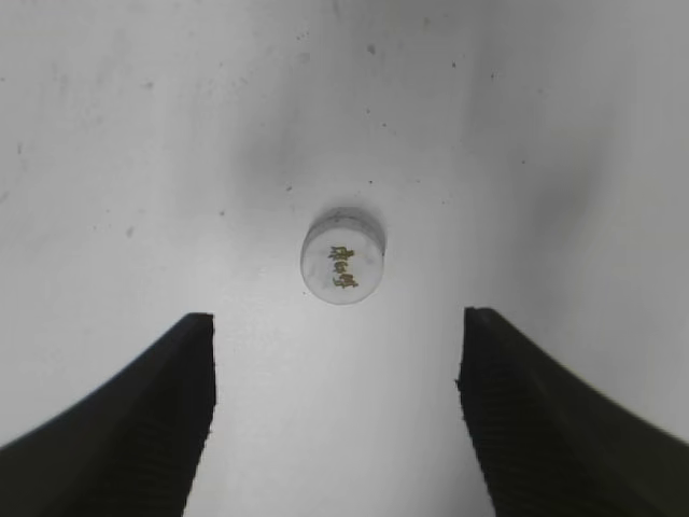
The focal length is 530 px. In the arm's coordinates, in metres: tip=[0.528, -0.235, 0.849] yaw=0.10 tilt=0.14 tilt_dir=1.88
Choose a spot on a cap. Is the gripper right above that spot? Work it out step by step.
Cap: pixel (342, 257)
Where the gripper would land: (343, 263)
Error right in the image ≈ -0.001 m
Error up in the image ≈ 0.001 m
Image right, in the arm's axes = (cos(yaw), sin(yaw)) = (cos(0.10), sin(0.10)) = (0.995, 0.100)
Image up, in the arm's axes = (-sin(yaw), cos(yaw)) = (-0.100, 0.995)
Move = error right × image right + error up × image up = -0.001 × (0.995, 0.100) + 0.001 × (-0.100, 0.995) = (-0.001, 0.001) m
Goal = tip + move = (0.528, -0.235) + (-0.001, 0.001) = (0.527, -0.234) m
Distance to move = √((-0.001)² + 0.001²) = 0.001 m
Lined up (within 0.02 m)? 0.001 < 0.02, so yes
